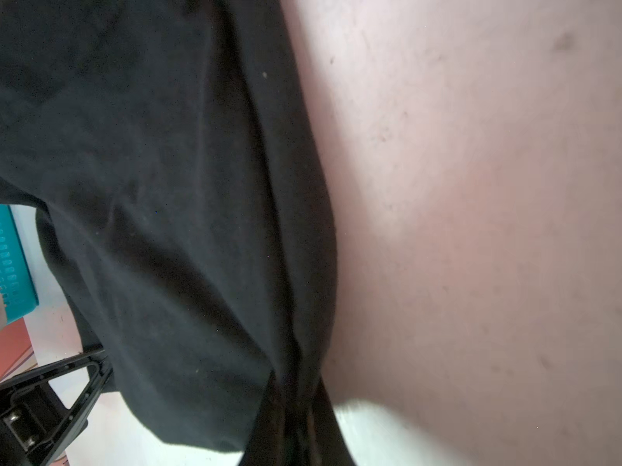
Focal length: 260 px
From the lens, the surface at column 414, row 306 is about 0.079 m away.
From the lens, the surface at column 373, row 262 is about 0.083 m away.
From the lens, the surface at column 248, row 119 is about 0.076 m away.
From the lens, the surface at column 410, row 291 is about 0.079 m away.
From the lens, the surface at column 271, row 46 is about 0.072 m away.
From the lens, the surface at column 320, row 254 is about 0.086 m away.
